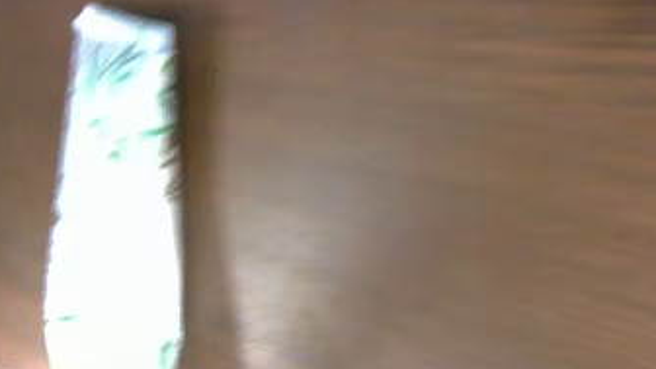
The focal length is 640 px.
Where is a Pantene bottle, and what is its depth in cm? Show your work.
Position in the image: (116, 254)
Endpoints: (50, 238), (177, 242)
Apparent size = sqrt((177 - 50)**2 + (242 - 238)**2) = 127 px
Real size ~ 5.3 cm
Depth = focal length * real size / apparent size = 640 * 5.3 / 127 = 26.7 cm
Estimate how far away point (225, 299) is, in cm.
29.6
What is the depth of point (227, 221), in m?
0.279
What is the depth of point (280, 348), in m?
0.282
